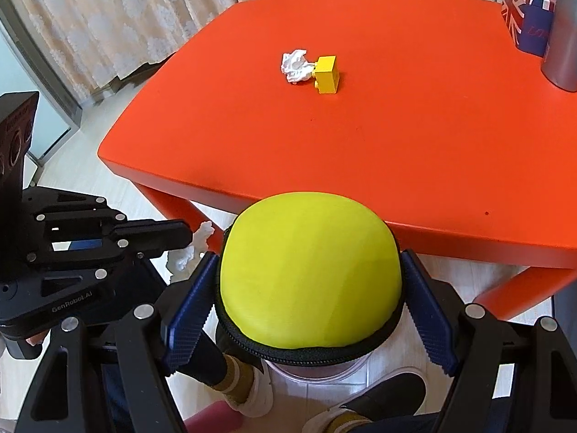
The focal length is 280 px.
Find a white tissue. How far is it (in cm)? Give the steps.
Pixel: (296, 67)
Endpoints: (281, 71), (308, 62)
Apparent span = sqrt((308 - 281)**2 + (71 - 62)**2) = 28 px
Real span ~ 3.3 cm
Depth = focal length * real span / apparent span = 280 * 3.3 / 28 = 33.0 cm
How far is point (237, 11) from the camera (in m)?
0.559
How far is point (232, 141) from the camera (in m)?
0.293
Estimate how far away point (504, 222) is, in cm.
18.0
